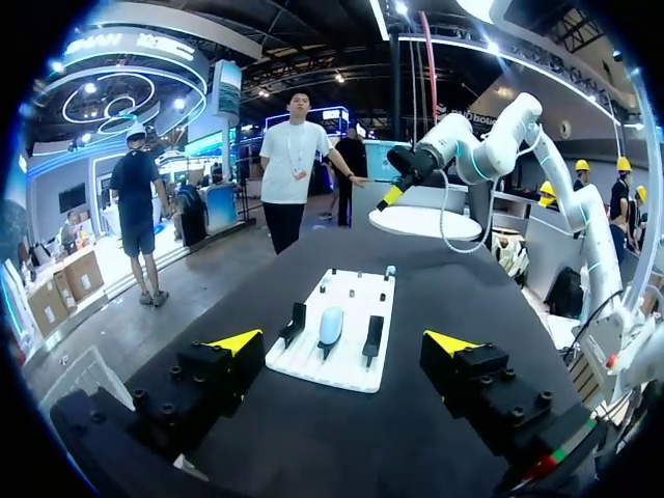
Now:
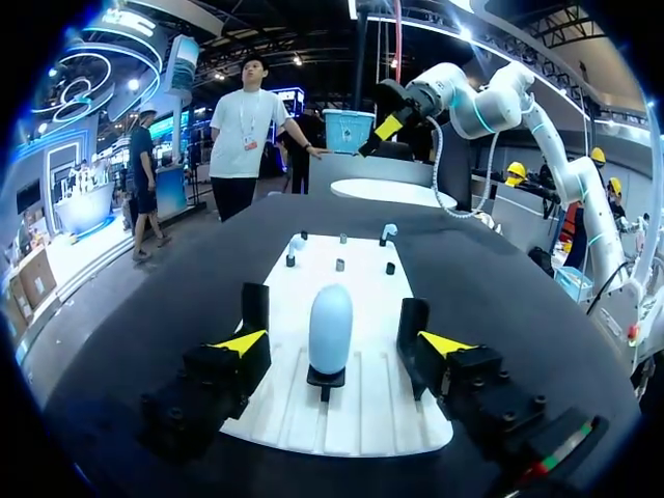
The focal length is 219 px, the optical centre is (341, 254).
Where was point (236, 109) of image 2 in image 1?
[283, 140]
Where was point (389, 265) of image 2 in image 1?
[382, 295]
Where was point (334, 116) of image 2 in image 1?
[374, 147]
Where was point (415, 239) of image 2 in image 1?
[416, 273]
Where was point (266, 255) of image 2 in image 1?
[306, 283]
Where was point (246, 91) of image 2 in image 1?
[292, 124]
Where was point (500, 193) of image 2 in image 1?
[533, 213]
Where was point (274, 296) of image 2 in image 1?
[309, 310]
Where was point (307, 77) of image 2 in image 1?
[350, 94]
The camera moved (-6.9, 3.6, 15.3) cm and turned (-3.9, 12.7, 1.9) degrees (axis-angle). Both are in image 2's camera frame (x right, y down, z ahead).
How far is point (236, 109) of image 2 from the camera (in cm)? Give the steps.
Match in image 1: (283, 140)
Lens distortion: too large to triangulate
Depth by eye ~ 102.2 cm
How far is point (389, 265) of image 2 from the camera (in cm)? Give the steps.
Match in image 1: (382, 295)
Lens distortion: small
Without the rotation = (382, 295) rotated by (3.9, -12.7, -1.9) degrees = (334, 279)
Parallax in x = 334 - 389 = -55 px
Pixels from centre = 334 - 341 = -7 px
Depth = (focal length * move right - pixels from centre * move ahead) / parallax = (219 * (-6.9) - (-7) * 15.3) / (-55) = (-1511.1 - (-107.1)) / (-55) = -1404 / (-55) = 25.5 cm
